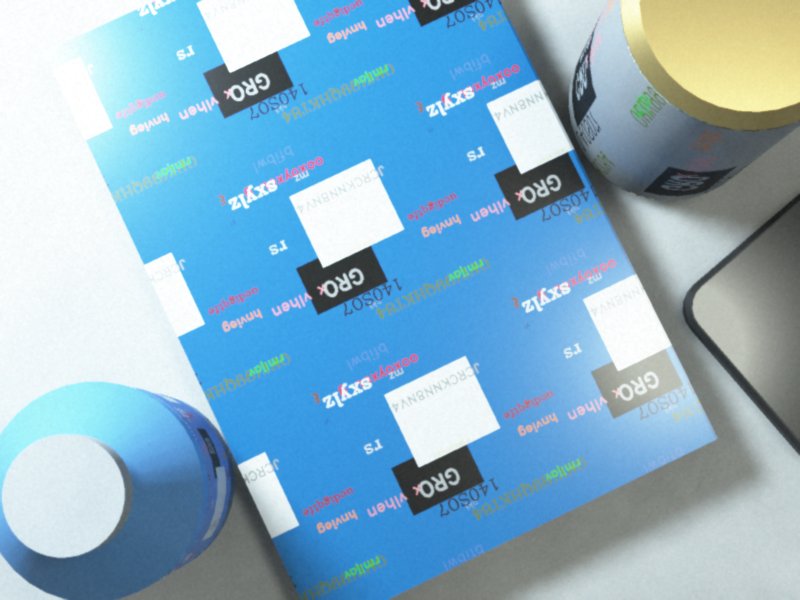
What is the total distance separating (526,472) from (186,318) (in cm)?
11.9

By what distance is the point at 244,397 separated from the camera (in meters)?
0.488

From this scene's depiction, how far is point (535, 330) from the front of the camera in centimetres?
49.2

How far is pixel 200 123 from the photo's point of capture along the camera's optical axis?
1.630ft

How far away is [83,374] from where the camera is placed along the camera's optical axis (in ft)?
1.667

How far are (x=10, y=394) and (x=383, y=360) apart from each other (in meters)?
0.125

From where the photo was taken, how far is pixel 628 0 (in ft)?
1.311

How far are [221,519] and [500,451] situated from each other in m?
0.090

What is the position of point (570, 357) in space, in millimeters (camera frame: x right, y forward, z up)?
(54, 491, -18)

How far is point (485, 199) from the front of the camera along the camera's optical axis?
1.625ft

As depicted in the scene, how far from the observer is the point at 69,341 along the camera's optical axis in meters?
0.509

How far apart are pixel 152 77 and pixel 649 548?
223 mm

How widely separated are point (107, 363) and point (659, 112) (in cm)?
20.5

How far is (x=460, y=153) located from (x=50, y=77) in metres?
0.141

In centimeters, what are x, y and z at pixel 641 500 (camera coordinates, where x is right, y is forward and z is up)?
(7.9, 50.6, -6.6)

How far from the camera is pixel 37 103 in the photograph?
517 millimetres

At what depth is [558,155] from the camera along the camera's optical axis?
49.7 centimetres

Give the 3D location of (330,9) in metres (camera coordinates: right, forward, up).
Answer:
(-0.023, 0.501, 0.094)
